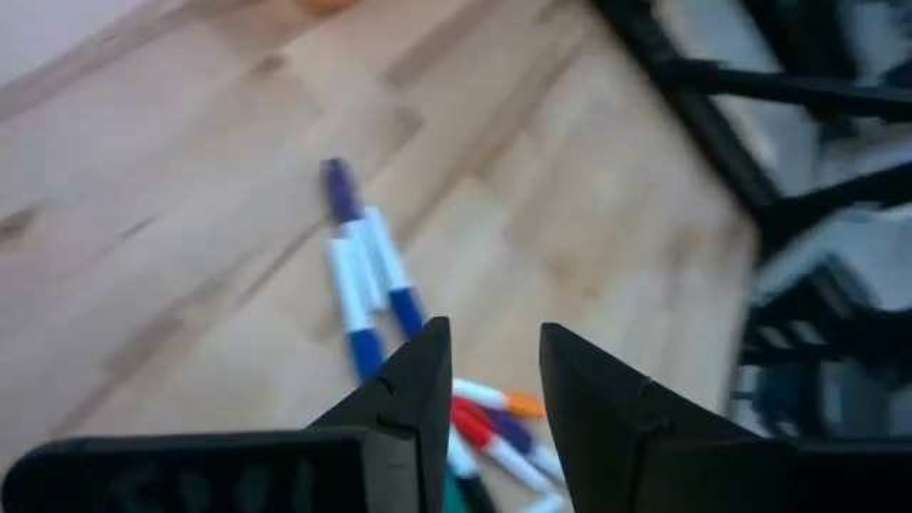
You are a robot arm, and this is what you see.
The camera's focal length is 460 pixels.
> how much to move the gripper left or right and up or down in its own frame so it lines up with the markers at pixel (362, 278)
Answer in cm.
left by 6 centimetres, down by 4 centimetres
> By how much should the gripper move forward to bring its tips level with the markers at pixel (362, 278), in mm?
138 millimetres
